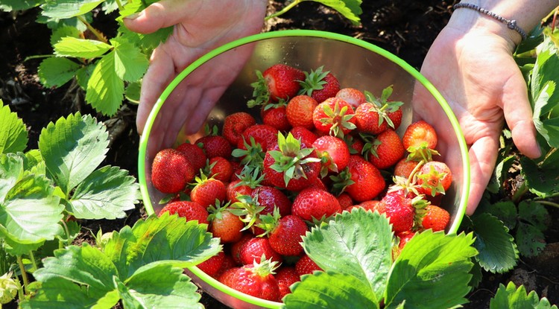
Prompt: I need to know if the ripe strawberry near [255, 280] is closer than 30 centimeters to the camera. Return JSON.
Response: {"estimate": false}

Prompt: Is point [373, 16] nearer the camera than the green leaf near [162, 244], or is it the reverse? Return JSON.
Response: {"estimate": "green leaf near [162, 244]"}

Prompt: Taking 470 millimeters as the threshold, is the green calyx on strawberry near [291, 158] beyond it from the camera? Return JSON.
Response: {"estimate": true}

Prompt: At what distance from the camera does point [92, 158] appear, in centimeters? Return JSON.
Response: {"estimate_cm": 56.8}

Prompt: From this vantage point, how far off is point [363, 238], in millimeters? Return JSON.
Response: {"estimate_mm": 517}

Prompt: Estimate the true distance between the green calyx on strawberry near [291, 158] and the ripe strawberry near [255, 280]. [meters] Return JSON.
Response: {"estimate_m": 0.091}

